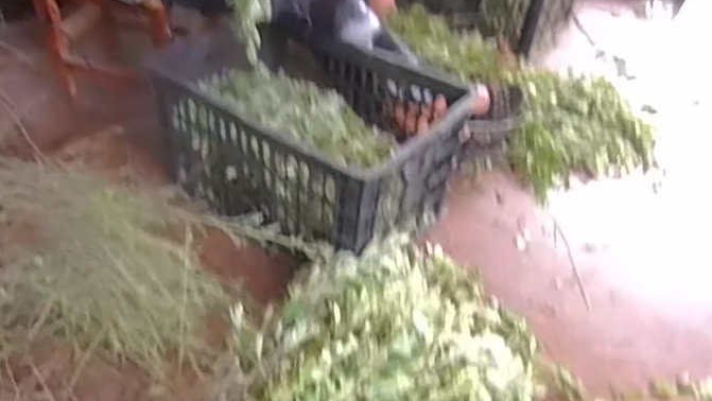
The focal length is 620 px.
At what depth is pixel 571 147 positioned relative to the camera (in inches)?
55.51

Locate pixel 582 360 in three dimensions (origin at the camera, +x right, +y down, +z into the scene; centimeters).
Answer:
(34.9, 25.0, 98.9)

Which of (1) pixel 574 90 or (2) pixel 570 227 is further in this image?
(1) pixel 574 90

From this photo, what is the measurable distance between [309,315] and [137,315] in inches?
10.00

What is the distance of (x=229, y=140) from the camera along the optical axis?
40.09 inches

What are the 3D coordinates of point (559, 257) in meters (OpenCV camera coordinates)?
(0.367, 0.105, 1.162)

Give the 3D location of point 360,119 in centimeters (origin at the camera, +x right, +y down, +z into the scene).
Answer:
(0.5, -15.7, 122.7)

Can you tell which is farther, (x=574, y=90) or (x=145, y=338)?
(x=574, y=90)

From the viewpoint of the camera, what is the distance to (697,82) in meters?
1.779

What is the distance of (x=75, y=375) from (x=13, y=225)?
262 mm

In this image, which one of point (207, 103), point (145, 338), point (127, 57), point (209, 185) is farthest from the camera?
point (127, 57)

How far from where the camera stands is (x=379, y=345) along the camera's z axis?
2.690ft

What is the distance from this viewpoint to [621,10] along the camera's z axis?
7.098 ft

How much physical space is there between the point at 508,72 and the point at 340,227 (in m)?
0.752

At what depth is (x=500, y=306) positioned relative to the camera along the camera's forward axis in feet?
3.470

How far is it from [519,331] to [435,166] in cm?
29.9

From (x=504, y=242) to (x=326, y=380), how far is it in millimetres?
557

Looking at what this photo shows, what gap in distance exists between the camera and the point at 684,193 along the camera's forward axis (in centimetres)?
136.2

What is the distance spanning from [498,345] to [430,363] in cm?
17.9

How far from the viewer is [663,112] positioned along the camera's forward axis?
1618mm

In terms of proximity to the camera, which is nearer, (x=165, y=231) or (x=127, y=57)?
(x=165, y=231)

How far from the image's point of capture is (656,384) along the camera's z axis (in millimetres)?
971

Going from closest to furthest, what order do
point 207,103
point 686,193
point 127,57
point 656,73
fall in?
point 207,103 → point 686,193 → point 127,57 → point 656,73
